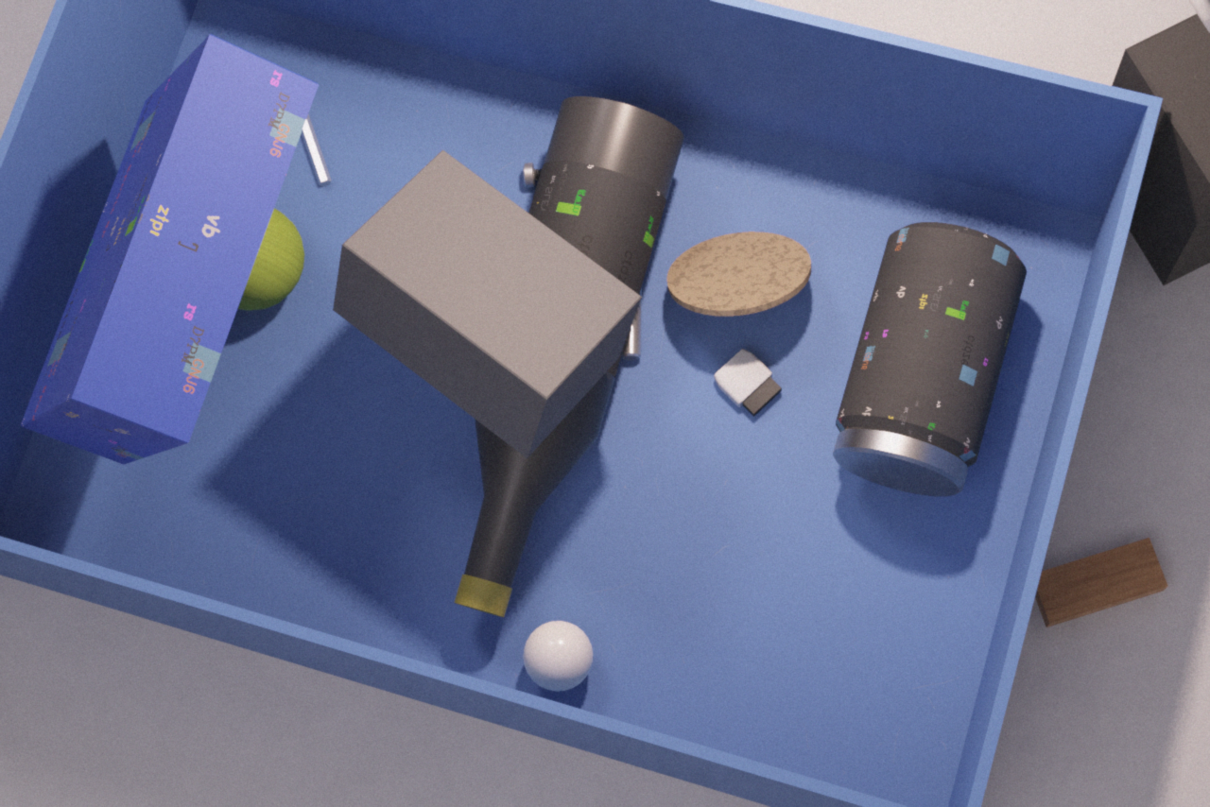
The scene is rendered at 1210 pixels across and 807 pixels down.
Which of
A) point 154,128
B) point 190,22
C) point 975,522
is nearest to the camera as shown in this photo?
point 154,128

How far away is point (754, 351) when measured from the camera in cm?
125.6

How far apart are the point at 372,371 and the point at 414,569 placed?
126mm

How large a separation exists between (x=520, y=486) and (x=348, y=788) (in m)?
0.203

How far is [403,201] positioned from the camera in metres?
1.130

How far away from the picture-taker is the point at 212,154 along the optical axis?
3.557ft

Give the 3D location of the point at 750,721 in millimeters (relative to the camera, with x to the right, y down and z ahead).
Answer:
(83, 182, 1198)

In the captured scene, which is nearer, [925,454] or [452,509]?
[925,454]

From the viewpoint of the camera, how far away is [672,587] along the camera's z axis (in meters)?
1.222

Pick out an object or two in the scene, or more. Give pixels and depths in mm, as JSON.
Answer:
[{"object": "block", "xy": [1099, 582], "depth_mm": 1190}, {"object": "jar", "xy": [928, 358], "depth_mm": 1161}]

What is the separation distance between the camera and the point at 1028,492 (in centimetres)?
122.0

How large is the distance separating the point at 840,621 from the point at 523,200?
1.066ft

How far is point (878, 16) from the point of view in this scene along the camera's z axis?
1311 millimetres

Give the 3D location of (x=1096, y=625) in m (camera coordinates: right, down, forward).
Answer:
(0.282, 0.127, 1.200)

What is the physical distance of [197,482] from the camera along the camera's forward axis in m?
1.262

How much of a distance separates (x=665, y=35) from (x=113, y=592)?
1.443 feet

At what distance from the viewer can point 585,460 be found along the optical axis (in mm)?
1247
